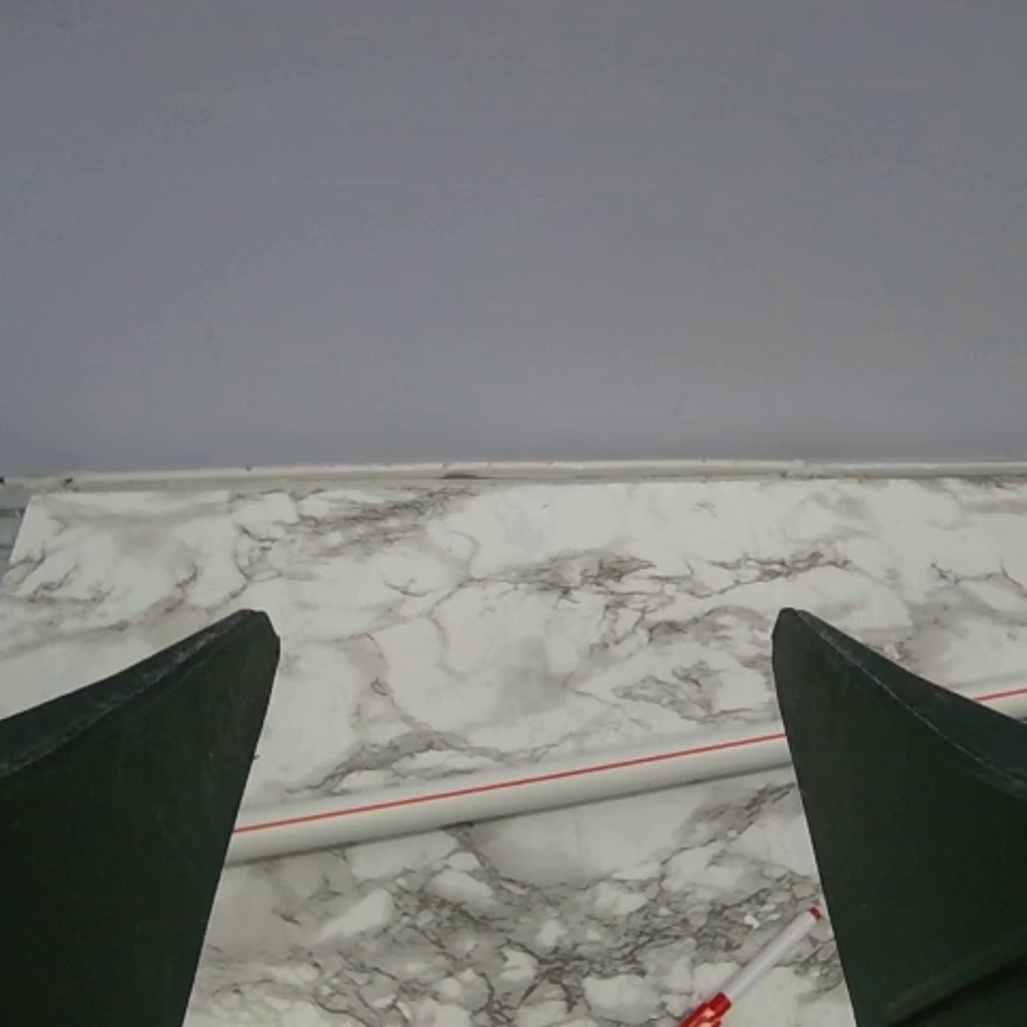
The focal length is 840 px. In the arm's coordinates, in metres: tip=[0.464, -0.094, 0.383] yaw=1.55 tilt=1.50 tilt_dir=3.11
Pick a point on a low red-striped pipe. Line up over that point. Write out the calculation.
Low red-striped pipe: at (304, 824)
Going straight down, the gripper lands at: (494, 959)
Offset right in the picture ≈ -0.107 m
Offset up in the picture ≈ 0.065 m
Picture right, in the arm's axes = (cos(yaw), sin(yaw)) = (cos(1.55), sin(1.55)) = (0.021, 1.000)
Picture up, in the arm's axes = (-sin(yaw), cos(yaw)) = (-1.000, 0.021)
Move = offset right · picture right + offset up · picture up = -0.107 · (0.021, 1.000) + 0.065 · (-1.000, 0.021) = (-0.067, -0.106) m
Goal = tip + move = (0.464, -0.094) + (-0.067, -0.106) = (0.397, -0.200) m
Distance to move = √((-0.067)² + (-0.106)²) = 0.125 m
Lined up before moving (within 0.02 m)? 0.125 ≥ 0.02, so no
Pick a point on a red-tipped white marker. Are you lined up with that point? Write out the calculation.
Red-tipped white marker: at (790, 931)
Going straight down, the gripper lands at: (494, 959)
Offset right in the picture ≈ 0.161 m
Offset up in the picture ≈ 0.013 m
Picture right, in the arm's axes = (cos(yaw), sin(yaw)) = (cos(1.55), sin(1.55)) = (0.021, 1.000)
Picture up, in the arm's axes = (-sin(yaw), cos(yaw)) = (-1.000, 0.021)
Move = offset right · picture right + offset up · picture up = 0.161 · (0.021, 1.000) + 0.013 · (-1.000, 0.021) = (-0.010, 0.161) m
Goal = tip + move = (0.464, -0.094) + (-0.010, 0.161) = (0.454, 0.067) m
Distance to move = √((-0.010)² + 0.161²) = 0.161 m
Lined up (within 0.02 m)? 0.161 ≥ 0.02, so no
